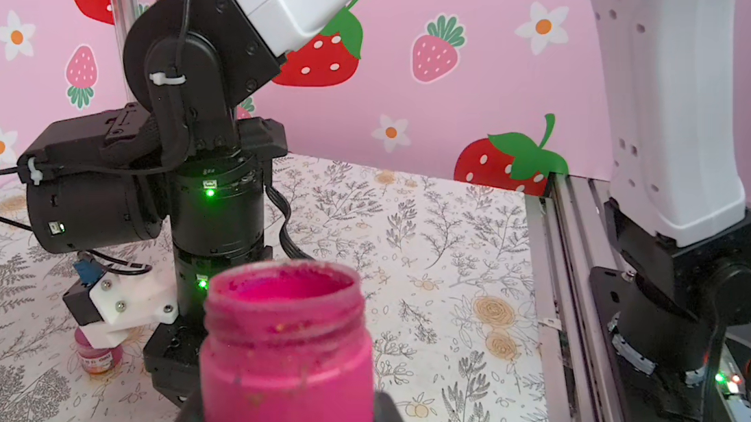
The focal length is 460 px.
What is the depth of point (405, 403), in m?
0.354
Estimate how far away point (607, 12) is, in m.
0.276
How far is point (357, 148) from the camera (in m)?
0.742
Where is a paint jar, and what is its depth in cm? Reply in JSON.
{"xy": [285, 352], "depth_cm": 7.0}
